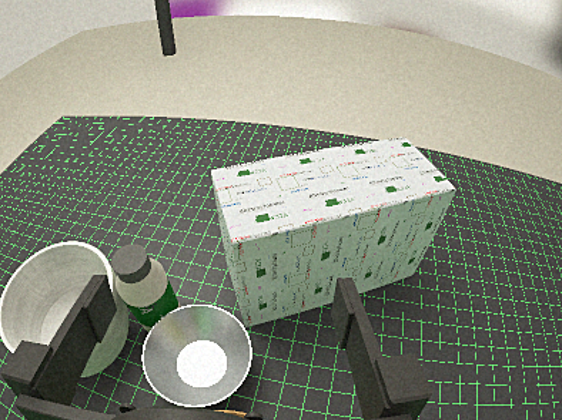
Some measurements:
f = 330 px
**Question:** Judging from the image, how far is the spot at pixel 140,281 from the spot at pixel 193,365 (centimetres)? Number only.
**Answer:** 8.9

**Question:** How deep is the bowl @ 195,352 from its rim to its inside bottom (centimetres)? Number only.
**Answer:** 2.7

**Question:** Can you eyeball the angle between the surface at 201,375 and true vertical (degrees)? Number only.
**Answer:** 90

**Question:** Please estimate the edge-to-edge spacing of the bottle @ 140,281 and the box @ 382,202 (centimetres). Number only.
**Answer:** 5.6

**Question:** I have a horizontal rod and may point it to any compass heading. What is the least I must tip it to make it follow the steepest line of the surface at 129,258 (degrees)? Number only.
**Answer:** 0

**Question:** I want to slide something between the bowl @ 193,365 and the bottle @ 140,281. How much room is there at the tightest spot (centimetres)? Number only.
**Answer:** 0.4

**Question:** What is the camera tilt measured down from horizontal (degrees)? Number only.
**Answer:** 45

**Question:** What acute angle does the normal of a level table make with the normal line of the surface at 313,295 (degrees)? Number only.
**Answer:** 90

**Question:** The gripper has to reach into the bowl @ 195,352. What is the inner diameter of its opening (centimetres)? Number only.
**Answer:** 8.8

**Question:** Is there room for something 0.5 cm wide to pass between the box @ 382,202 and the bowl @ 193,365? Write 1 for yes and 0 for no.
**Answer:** 1

